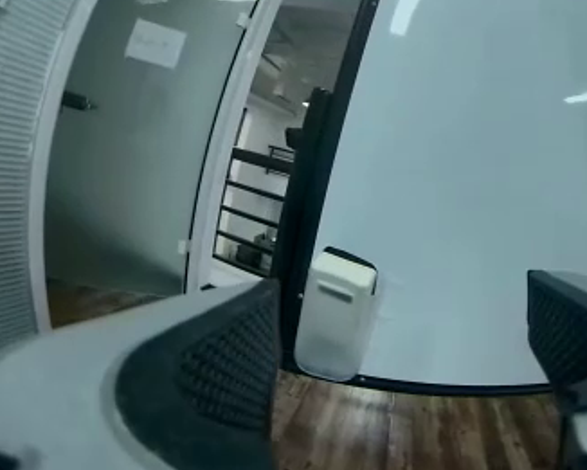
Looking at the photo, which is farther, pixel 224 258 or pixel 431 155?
pixel 224 258

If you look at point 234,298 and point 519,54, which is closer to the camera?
point 234,298

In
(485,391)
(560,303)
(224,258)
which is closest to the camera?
(560,303)

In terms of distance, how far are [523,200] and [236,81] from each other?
5.432ft

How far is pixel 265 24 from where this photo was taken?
142.5cm

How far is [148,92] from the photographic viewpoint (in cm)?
118.4

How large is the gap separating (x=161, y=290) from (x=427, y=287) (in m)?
1.851

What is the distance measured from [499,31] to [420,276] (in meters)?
0.298

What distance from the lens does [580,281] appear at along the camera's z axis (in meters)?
0.050

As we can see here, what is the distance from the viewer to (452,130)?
0.229 meters

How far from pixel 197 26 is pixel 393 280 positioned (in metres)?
1.515

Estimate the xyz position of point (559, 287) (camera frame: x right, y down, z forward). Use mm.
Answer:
(68, 20, 53)

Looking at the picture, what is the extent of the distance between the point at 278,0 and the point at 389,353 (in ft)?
6.315

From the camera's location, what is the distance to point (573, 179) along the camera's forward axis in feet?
0.643

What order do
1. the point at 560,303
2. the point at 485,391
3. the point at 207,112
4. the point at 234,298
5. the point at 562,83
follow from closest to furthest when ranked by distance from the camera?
the point at 560,303 → the point at 234,298 → the point at 562,83 → the point at 485,391 → the point at 207,112

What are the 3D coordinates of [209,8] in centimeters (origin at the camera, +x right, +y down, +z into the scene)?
(-53.4, -109.7, 115.5)

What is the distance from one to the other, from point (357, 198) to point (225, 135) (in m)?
1.524

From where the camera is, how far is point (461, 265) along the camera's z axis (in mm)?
262

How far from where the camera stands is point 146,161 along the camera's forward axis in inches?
53.61

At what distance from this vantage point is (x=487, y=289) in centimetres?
26.0

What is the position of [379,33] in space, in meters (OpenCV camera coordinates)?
(0.078, -0.213, 0.227)

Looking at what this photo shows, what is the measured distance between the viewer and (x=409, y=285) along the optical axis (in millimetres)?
283

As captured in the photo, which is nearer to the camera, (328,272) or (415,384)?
(328,272)
